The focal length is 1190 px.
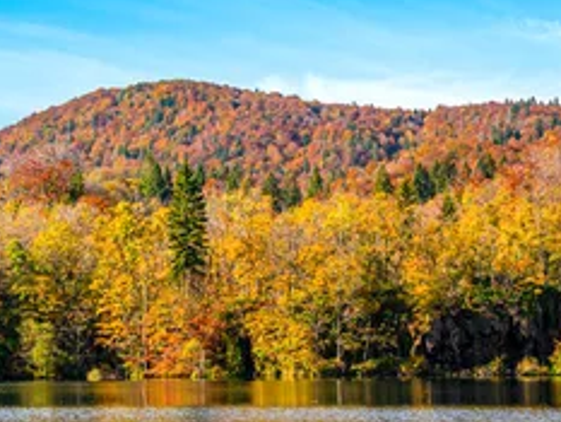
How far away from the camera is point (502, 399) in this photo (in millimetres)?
69856

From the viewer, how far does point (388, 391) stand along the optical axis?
79.3 m

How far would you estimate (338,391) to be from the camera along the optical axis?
7978 centimetres

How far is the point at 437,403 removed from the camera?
6672 cm

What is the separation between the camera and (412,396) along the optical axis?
73606mm

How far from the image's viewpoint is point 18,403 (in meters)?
68.8

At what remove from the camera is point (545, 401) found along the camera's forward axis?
220 ft

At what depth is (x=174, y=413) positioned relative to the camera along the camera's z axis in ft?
199

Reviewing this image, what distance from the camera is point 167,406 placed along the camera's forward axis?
2601 inches

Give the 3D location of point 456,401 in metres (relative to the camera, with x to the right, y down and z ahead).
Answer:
(9.87, 10.75, 68.65)
